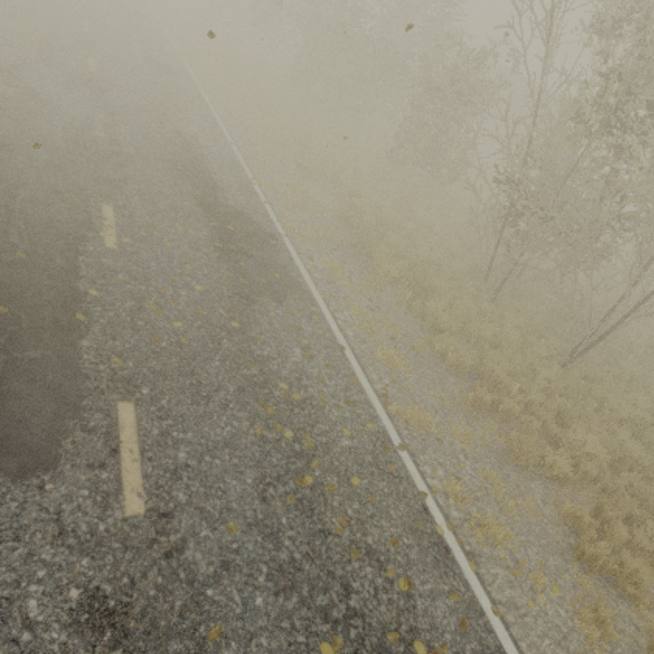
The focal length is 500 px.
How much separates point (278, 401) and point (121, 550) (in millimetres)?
2832

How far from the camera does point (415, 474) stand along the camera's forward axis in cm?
675

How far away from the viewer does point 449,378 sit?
9.49 meters

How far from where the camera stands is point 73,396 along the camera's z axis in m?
5.72

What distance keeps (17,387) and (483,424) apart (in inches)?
273

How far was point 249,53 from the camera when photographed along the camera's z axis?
29181 millimetres

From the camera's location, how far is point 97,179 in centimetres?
1017

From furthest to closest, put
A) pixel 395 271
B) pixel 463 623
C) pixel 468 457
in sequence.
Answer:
pixel 395 271, pixel 468 457, pixel 463 623

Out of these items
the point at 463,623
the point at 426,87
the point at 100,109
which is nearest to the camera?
the point at 463,623

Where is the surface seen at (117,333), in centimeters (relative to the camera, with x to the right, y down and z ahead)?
(-273, 11, 680)

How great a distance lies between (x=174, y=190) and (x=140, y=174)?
75 centimetres

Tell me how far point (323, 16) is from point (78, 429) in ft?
77.3

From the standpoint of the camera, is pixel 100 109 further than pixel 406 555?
Yes

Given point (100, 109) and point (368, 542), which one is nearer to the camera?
point (368, 542)

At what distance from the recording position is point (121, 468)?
5.17 m

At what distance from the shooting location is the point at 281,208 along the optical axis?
43.6ft

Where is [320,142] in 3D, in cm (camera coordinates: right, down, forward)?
(-15, -740, 2077)

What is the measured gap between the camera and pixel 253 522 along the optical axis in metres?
5.16

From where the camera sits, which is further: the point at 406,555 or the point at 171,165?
the point at 171,165

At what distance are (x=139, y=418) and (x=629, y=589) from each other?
6845 mm

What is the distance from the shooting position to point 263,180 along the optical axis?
1393cm

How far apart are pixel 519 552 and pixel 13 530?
5.86m

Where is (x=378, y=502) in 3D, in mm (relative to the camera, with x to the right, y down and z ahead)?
(658, 2206, 6034)
